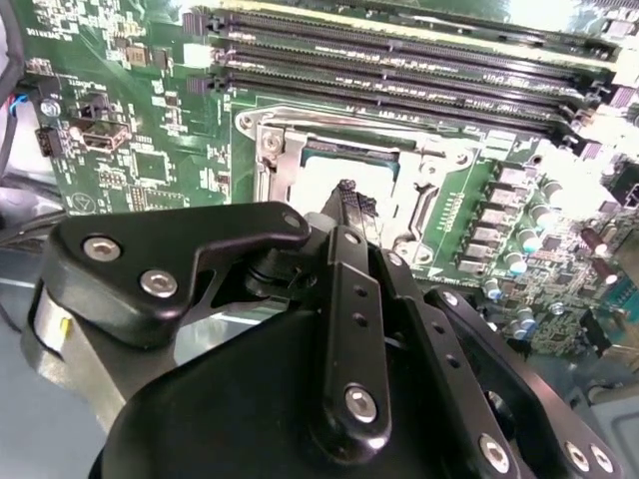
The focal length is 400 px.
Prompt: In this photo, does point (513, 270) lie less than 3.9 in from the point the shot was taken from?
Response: No.

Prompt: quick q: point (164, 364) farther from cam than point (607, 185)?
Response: No.

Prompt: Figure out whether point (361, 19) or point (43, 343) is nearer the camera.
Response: point (43, 343)

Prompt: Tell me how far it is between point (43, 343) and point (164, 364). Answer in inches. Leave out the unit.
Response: 1.1

